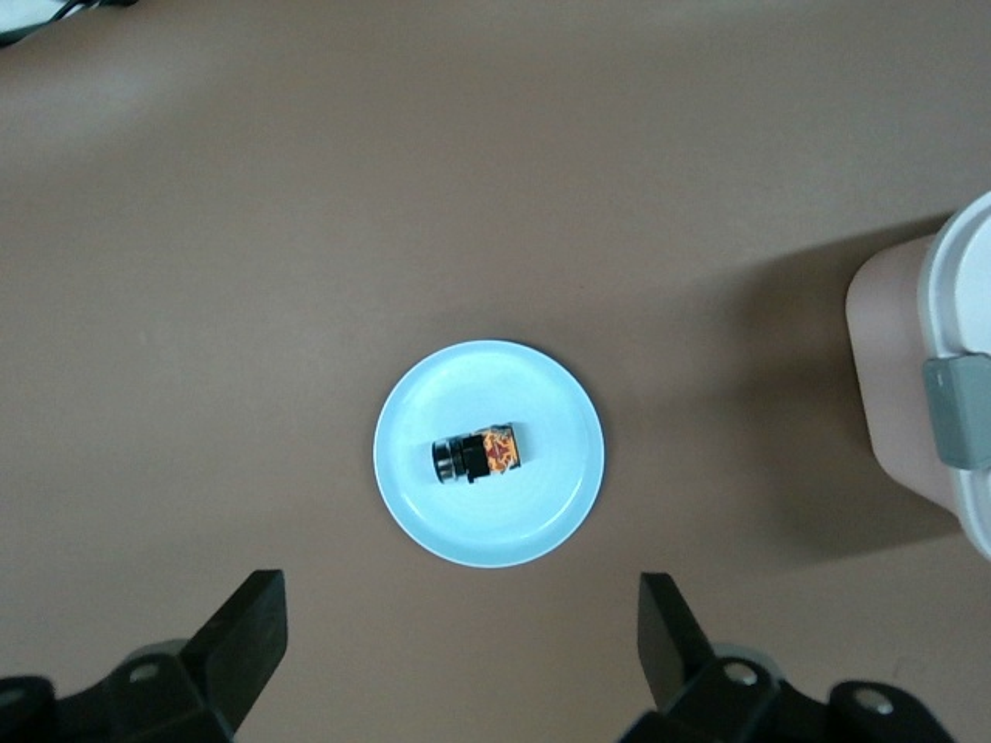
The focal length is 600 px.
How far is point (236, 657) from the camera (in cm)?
12.3
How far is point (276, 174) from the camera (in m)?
0.483
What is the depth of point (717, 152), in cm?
47.3
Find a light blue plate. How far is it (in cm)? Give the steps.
Location: (507, 519)
Endpoints: (373, 454), (603, 454)
Apparent span = 603 − 373 = 230 px
Real span ≈ 18.5 cm
Depth = focal length × real span ÷ apparent span = 600 × 18.5 ÷ 230 = 48.3 cm
